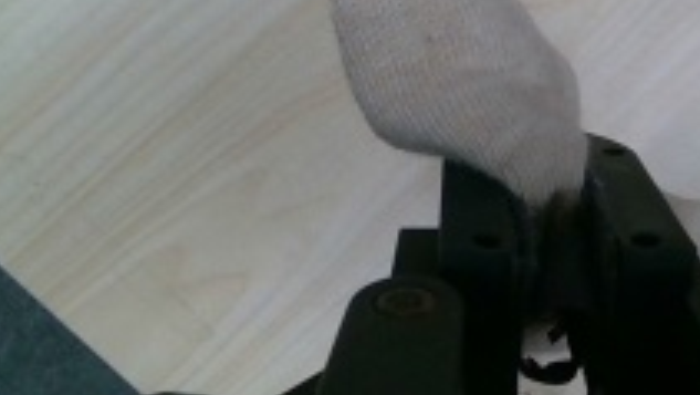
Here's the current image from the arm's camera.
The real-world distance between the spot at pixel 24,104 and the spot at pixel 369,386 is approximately 21.2 cm.
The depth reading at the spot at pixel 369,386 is 6.3 cm.
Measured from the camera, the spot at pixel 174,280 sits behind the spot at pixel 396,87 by 15.2 cm.
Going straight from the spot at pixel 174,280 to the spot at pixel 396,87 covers 17.1 cm.
